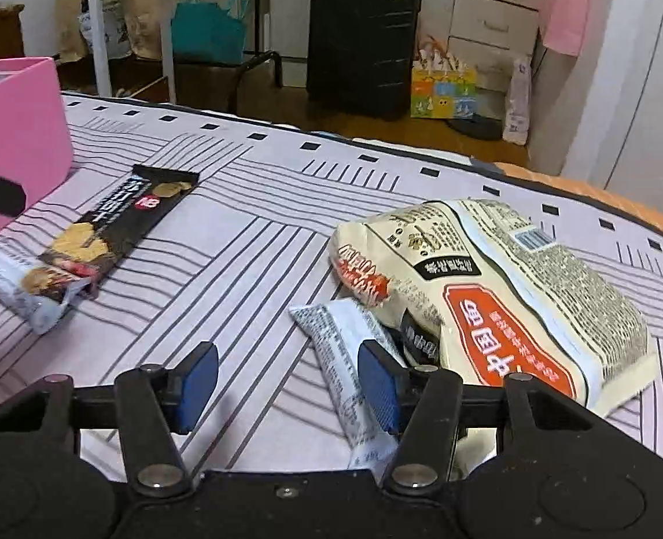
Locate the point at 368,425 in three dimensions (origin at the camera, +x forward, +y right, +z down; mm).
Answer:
(167, 16, 63)

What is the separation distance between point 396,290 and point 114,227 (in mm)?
182

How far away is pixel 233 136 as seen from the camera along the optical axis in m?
0.389

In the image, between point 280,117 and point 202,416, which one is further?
point 280,117

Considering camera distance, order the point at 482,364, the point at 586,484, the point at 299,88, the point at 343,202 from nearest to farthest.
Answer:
the point at 586,484
the point at 482,364
the point at 343,202
the point at 299,88

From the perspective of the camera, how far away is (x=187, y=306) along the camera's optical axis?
220 millimetres

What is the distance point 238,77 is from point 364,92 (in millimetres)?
433

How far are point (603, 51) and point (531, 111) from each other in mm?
605

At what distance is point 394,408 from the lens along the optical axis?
9.9 centimetres

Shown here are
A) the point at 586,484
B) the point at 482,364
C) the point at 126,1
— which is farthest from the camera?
the point at 126,1

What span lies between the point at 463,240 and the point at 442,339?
0.066 meters

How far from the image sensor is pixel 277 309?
22.5 cm

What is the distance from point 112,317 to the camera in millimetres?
210

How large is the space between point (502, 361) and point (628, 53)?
3.486ft

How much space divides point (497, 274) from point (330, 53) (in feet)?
4.434

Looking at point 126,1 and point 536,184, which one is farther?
point 126,1

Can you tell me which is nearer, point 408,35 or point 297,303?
point 297,303

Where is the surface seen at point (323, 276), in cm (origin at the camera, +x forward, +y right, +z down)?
(24.8, -0.5, 0.4)

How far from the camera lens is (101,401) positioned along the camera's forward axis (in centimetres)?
8.3

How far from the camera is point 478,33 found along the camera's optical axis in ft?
4.486

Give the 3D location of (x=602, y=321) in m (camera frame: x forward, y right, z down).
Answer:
(0.179, 0.132, 0.026)

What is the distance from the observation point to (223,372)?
19.3cm

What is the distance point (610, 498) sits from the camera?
0.047m
